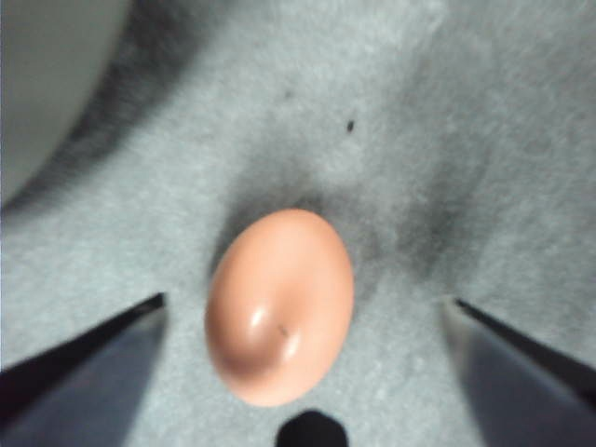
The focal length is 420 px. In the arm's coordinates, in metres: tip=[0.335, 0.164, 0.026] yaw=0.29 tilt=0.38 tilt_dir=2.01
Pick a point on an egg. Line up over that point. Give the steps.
Egg: at (280, 305)
Where the gripper would land: (305, 303)
Gap right in the image ≈ -0.005 m
Gap up in the image ≈ 0.003 m
Image right, in the arm's axes = (cos(yaw), sin(yaw)) = (cos(0.29), sin(0.29)) = (0.958, 0.286)
Image up, in the arm's axes = (-sin(yaw), cos(yaw)) = (-0.286, 0.958)
Move = gap right × image right + gap up × image up = -0.005 × (0.958, 0.286) + 0.003 × (-0.286, 0.958) = (-0.006, 0.001) m
Target = tip + move = (0.335, 0.164) + (-0.006, 0.001) = (0.329, 0.165) m
Length of the move = √((-0.006)² + 0.001²) = 0.006 m
Lined up before the move (within 0.02 m)? 0.006 < 0.02, so yes
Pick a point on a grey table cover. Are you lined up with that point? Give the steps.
Grey table cover: at (447, 140)
Where the gripper would land: (305, 303)
Gap right in the image ≈ 0.048 m
Gap up in the image ≈ 0.055 m
Image right, in the arm's axes = (cos(yaw), sin(yaw)) = (cos(0.29), sin(0.29)) = (0.958, 0.286)
Image up, in the arm's axes = (-sin(yaw), cos(yaw)) = (-0.286, 0.958)
Move = gap right × image right + gap up × image up = 0.048 × (0.958, 0.286) + 0.055 × (-0.286, 0.958) = (0.030, 0.066) m
Target = tip + move = (0.335, 0.164) + (0.030, 0.066) = (0.365, 0.230) m
Length of the move = √(0.030² + 0.066²) = 0.072 m
Lined up (within 0.02 m)? 0.072 ≥ 0.02, so no
